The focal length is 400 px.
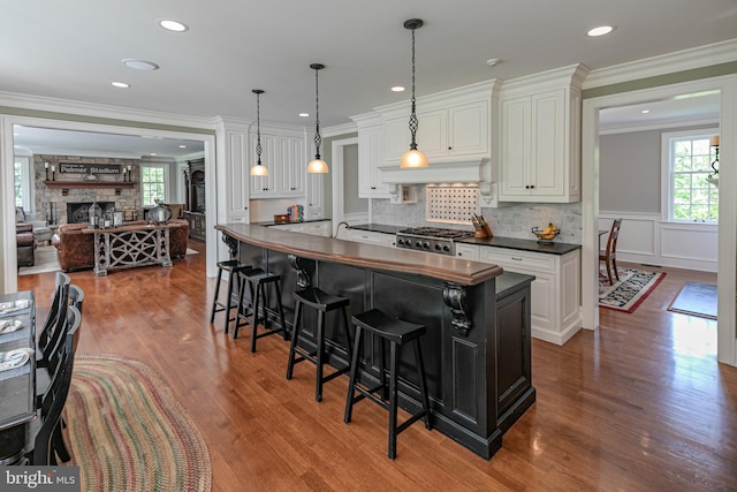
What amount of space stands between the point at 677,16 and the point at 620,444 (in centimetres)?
277

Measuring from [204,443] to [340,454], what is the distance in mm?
799

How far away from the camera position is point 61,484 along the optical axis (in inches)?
65.3

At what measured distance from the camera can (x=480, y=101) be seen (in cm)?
436

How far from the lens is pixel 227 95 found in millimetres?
4809

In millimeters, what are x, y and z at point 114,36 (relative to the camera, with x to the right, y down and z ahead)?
(-1892, -1561, 3006)

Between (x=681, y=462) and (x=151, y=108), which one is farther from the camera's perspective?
(x=151, y=108)

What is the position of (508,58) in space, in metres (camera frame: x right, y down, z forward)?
(1.22, -1.64, 3.52)

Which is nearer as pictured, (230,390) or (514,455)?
(514,455)

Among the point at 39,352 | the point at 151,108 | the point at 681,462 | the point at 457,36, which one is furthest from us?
the point at 151,108

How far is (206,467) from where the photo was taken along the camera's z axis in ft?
6.98

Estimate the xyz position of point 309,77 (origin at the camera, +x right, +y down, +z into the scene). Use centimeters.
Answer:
(-60, -169, 406)

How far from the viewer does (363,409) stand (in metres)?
2.69

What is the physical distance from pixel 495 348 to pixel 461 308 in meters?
0.36

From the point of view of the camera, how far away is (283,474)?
2.08 meters

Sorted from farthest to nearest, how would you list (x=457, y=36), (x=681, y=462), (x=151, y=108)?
(x=151, y=108), (x=457, y=36), (x=681, y=462)

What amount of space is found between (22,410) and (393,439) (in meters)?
1.63

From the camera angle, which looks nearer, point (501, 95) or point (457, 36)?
point (457, 36)

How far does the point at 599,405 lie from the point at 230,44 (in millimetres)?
3748

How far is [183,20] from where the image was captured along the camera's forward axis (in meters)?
2.73

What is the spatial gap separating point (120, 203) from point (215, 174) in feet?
26.0

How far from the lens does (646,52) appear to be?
3.37 meters

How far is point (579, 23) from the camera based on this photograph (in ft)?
9.26
